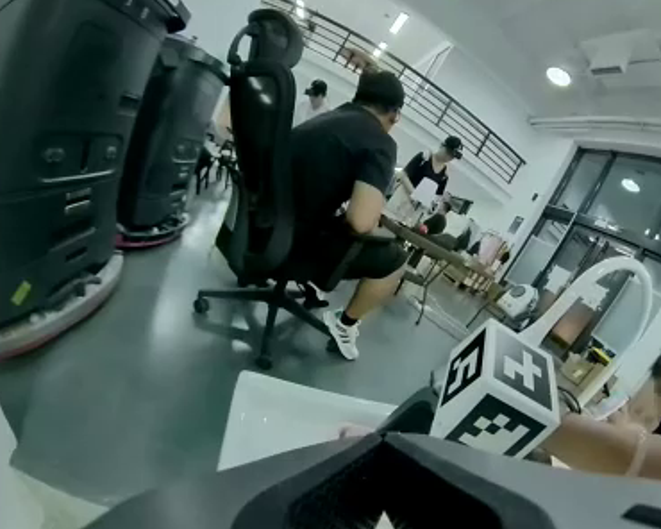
1. In this image, is the spot at pixel column 588, row 125 over 8 m away from the camera? Yes or no?
No
2. The spot at pixel column 372, row 50 is how far from the camera in m? Round it.
5.0
3. Say the depth of the spot at pixel column 363, row 361. I need it in m. Round it.
1.3
4. How much extra depth does the spot at pixel column 499, row 81 have over the spot at pixel column 536, row 308 in m? Round it.
2.6
5. Estimate depth: the spot at pixel column 454, row 177. I need it in m. Round it.
5.8
